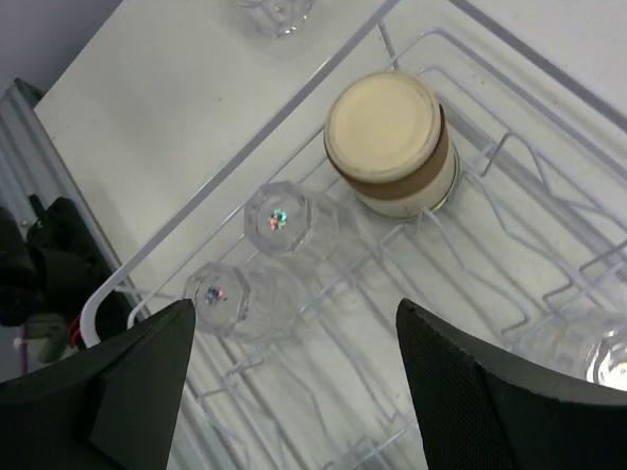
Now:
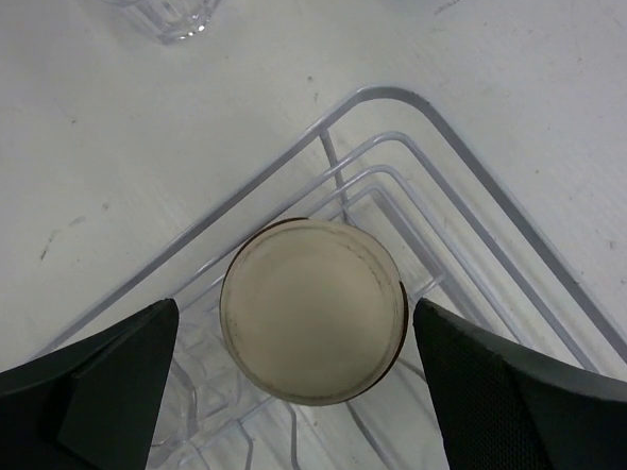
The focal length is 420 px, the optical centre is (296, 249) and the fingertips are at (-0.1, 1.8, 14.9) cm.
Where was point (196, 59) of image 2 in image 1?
[299, 42]
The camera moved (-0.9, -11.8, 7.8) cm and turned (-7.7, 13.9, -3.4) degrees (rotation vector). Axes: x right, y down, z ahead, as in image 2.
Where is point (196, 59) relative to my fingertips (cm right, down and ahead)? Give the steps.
Match in image 1: (299, 42)
Lens distortion: small
Corrected for the turn = (299, 42) rotated by (7.7, -13.9, 3.4) degrees = (207, -43)
Parallax in y = -43 - 59 = -102 px
Pixels from centre = -43 - 249 = -292 px
Depth = (focal length * move down - pixels from centre * move ahead) / parallax = (420 * (-11.8) - (-292) * 7.8) / (-102) = (-4956 - (-2277.6)) / (-102) = -2678.4 / (-102) = 26.3 cm
Right of the camera ~ -6.4 cm
Down from the camera ~ -12.0 cm
Offset = (right, down, depth) - fingertips = (-6.4, -12.0, 26.3) - (-0.1, 1.8, 14.9) = (-6.3, -13.8, 11.4) cm
Would closing now pinch that exact spot? no
